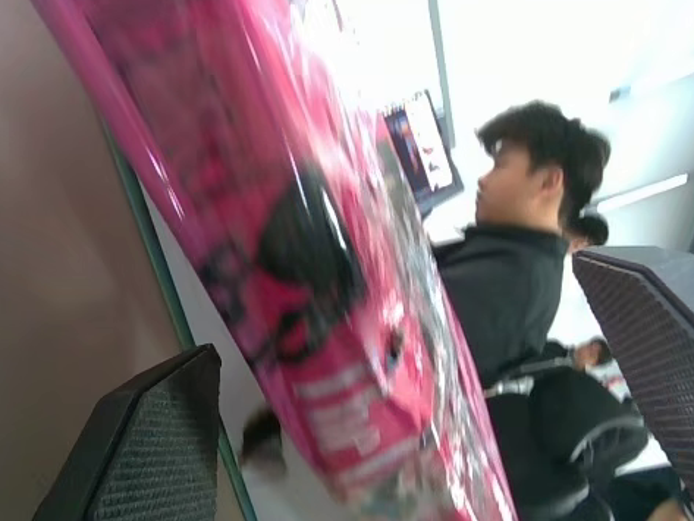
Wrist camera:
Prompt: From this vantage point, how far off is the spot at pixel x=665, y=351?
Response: Approx. 7.7 cm

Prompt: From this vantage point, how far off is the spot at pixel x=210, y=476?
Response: Approx. 9.1 cm

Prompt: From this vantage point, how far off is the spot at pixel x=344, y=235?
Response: Approx. 7.7 cm

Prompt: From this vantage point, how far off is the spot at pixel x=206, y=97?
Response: Approx. 6.9 cm

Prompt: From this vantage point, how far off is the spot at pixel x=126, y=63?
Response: Approx. 6.8 cm

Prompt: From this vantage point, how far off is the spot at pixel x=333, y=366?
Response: Approx. 8.0 cm

